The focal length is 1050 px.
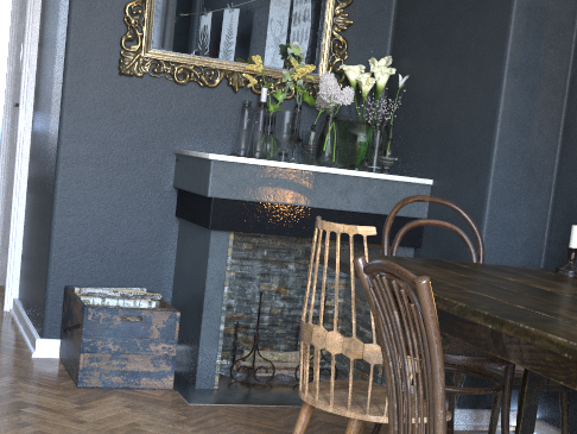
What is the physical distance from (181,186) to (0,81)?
19.1ft

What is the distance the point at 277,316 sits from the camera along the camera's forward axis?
197 inches

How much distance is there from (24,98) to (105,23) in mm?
1179

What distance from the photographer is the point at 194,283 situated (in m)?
4.51

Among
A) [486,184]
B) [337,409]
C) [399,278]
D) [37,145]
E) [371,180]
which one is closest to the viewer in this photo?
[399,278]

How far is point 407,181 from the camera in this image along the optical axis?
452 centimetres

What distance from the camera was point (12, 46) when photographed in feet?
21.4

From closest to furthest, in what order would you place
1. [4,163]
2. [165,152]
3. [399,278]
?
[399,278], [165,152], [4,163]

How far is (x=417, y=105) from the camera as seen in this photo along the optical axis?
477 cm

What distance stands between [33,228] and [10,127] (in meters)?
1.48

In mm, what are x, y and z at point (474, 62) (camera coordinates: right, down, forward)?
(759, -628, 4311)

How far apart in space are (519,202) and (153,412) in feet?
5.38

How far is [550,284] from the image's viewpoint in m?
2.98

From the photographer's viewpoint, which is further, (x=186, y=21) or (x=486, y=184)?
(x=186, y=21)

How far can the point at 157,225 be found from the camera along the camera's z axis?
189 inches

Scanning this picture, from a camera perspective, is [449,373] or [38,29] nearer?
[449,373]

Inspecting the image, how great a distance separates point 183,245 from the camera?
4.73 m

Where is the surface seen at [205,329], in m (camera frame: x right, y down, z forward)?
(-0.34, 0.47, 4.35)

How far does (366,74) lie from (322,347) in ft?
7.97

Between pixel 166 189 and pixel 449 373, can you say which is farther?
pixel 166 189

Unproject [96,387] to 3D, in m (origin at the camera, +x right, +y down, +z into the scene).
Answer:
(-0.76, 0.68, 4.21)

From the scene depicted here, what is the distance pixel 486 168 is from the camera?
163 inches

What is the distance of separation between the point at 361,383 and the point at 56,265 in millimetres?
2080
